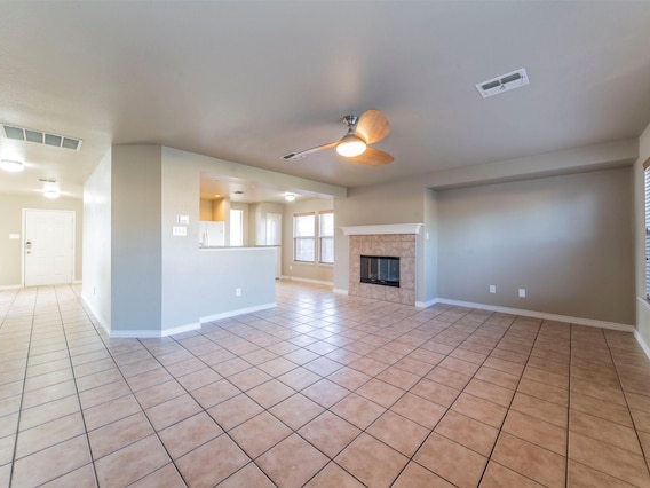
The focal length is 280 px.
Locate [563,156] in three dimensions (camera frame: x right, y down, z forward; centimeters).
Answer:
(326, -120, 395)

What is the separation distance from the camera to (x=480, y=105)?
105 inches

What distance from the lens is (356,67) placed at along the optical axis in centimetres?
203

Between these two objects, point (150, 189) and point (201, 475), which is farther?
point (150, 189)

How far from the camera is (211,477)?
1.50 m

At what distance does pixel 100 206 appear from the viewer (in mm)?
4251

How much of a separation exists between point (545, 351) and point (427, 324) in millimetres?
1394

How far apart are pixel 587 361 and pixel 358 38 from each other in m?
3.75

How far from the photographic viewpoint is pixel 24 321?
4.29m

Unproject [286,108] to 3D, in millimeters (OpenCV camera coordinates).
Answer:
(-360, -1266, 2646)

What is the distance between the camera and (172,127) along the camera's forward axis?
121 inches

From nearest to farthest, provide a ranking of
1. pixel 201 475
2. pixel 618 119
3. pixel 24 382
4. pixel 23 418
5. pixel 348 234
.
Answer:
pixel 201 475 → pixel 23 418 → pixel 24 382 → pixel 618 119 → pixel 348 234

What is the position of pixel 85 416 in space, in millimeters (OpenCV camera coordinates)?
(-1718, 1232, 2006)

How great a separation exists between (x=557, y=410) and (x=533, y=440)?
52cm

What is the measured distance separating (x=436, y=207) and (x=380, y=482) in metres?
5.09

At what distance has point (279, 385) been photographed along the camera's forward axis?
2459 mm

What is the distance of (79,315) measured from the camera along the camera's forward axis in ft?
15.2

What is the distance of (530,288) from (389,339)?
280 centimetres

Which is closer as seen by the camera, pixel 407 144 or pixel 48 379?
pixel 48 379

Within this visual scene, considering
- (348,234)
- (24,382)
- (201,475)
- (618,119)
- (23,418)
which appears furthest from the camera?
(348,234)

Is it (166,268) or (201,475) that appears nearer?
(201,475)

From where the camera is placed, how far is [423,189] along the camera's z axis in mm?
5372

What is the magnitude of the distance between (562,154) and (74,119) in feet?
19.2
